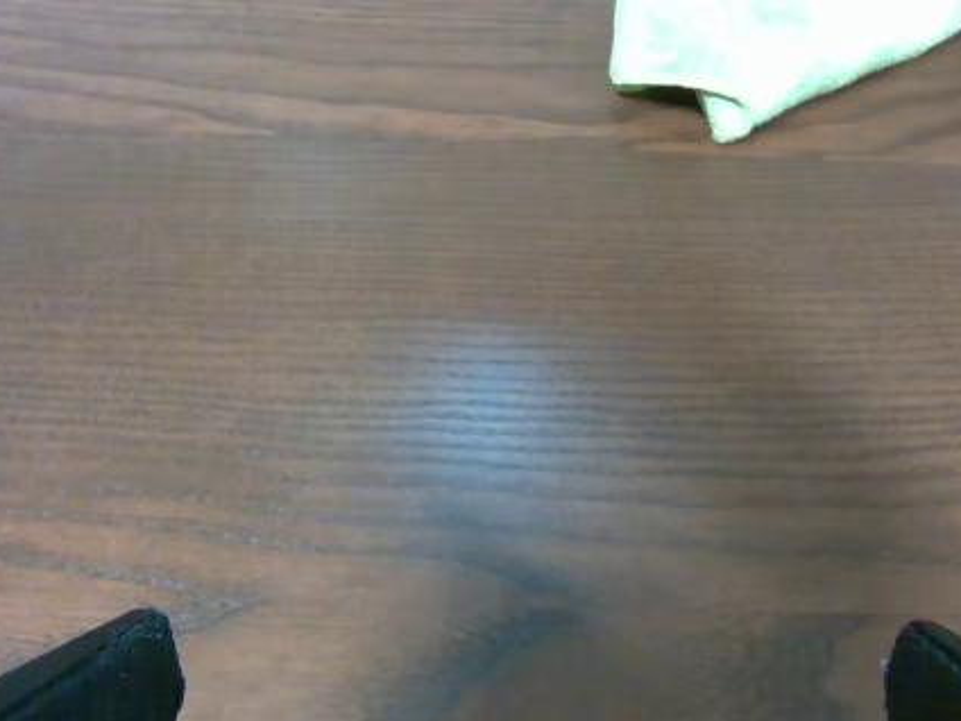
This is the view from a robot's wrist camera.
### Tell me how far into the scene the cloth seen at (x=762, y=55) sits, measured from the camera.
286 millimetres

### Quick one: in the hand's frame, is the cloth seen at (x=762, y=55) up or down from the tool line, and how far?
77 millimetres up

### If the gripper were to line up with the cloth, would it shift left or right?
Right

